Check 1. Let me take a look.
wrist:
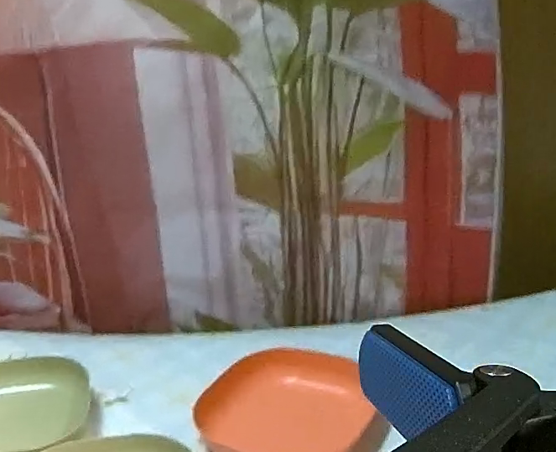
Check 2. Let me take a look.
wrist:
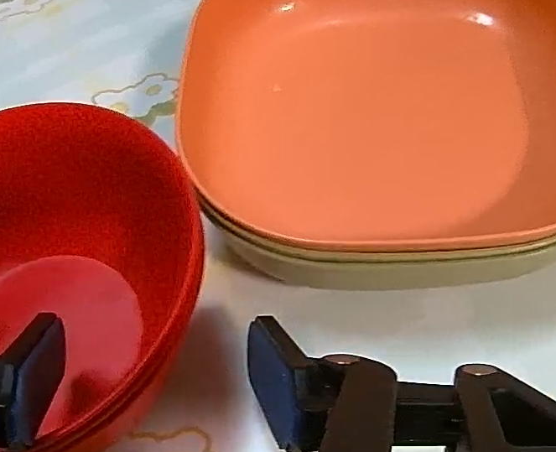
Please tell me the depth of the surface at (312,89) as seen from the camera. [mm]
Around 232 mm

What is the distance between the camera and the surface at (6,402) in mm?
Around 92 mm

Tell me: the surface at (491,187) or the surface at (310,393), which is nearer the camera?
The surface at (310,393)

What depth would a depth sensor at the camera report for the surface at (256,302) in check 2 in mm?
Around 195 mm

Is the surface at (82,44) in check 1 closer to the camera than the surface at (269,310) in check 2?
No

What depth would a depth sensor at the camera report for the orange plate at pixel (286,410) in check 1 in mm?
Around 527 mm

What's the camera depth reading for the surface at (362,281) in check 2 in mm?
Around 178 mm

